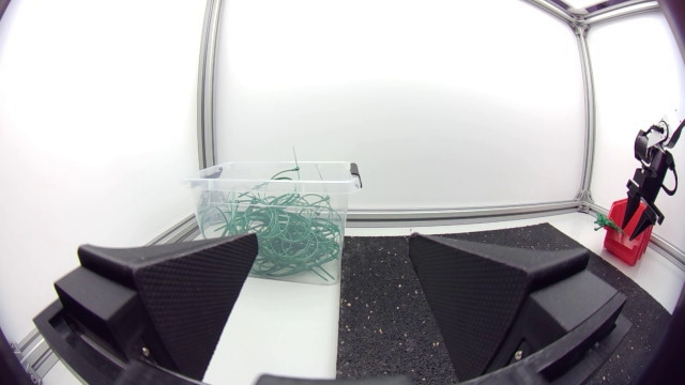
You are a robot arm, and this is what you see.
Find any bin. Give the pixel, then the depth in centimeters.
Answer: (273,169), 48.0 centimetres
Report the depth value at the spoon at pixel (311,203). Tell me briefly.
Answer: I can't spot any spoon.
